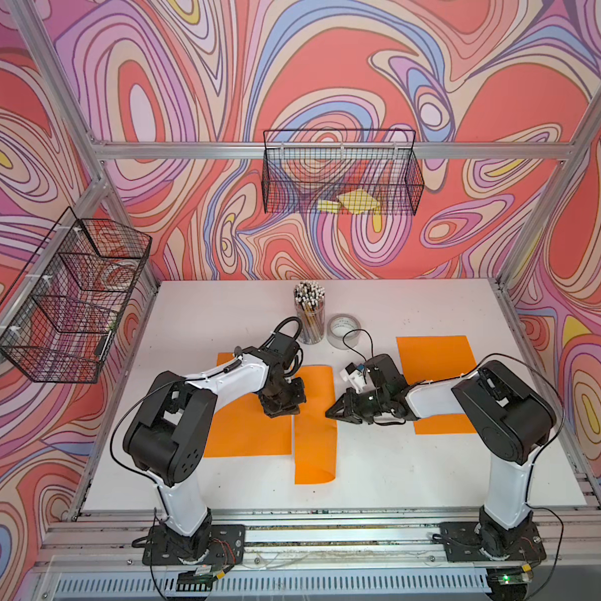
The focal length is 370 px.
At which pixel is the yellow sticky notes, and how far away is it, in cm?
(357, 200), 93.3 cm
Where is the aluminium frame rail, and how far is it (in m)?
(396, 538), 0.772 m
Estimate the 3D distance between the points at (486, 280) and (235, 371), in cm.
98.6
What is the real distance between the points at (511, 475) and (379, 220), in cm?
76.7
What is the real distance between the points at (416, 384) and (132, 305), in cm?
89.3
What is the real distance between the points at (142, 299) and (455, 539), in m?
1.10
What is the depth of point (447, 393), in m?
0.61
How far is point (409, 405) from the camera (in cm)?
72.7
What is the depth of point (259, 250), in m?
1.18
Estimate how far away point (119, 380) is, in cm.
105.2
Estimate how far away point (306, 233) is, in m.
1.14
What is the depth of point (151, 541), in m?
0.75
